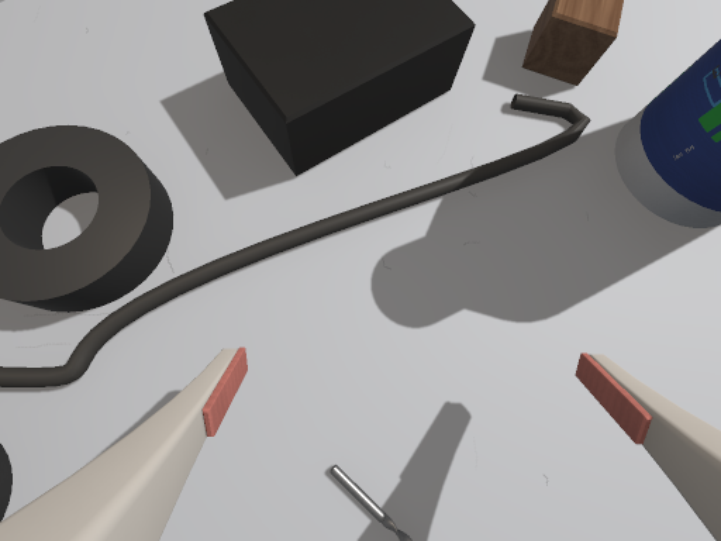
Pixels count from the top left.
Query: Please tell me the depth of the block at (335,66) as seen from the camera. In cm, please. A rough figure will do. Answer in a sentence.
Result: Relative to the camera, the block at (335,66) sits at a depth of 13 cm.
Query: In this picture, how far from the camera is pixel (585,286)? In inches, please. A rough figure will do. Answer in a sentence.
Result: Pixel (585,286) sits 6 in from the camera.
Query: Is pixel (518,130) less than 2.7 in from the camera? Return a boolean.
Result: false
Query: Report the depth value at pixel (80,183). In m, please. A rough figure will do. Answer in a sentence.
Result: Pixel (80,183) is at a depth of 0.14 m.
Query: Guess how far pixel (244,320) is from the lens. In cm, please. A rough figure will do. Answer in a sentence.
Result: Relative to the camera, pixel (244,320) sits at a depth of 14 cm.
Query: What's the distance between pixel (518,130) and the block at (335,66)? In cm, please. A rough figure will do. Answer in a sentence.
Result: A straight line from pixel (518,130) to the block at (335,66) would be 9 cm long.
